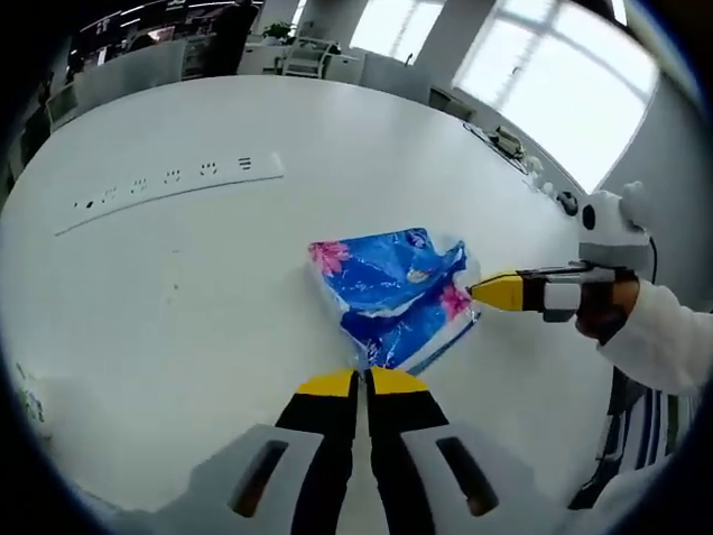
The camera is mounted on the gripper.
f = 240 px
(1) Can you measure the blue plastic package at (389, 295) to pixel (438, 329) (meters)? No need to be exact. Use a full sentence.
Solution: The distance of the blue plastic package at (389, 295) from pixel (438, 329) is about 0.05 meters.
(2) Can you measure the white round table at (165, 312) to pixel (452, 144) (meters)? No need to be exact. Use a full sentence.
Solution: The distance of the white round table at (165, 312) from pixel (452, 144) is about 0.68 meters.
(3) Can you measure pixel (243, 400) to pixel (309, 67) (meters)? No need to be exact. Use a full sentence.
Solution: The distance of pixel (243, 400) from pixel (309, 67) is about 3.23 meters.
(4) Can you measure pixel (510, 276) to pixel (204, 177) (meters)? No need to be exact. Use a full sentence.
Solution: The distance of pixel (510, 276) from pixel (204, 177) is about 0.29 meters.
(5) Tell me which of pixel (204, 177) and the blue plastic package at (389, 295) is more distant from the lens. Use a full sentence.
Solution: Comparing pixel (204, 177) with the blue plastic package at (389, 295), the object at greater depth is pixel (204, 177).
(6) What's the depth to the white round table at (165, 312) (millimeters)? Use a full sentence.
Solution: The white round table at (165, 312) lies at roughly 112 millimeters from the camera.
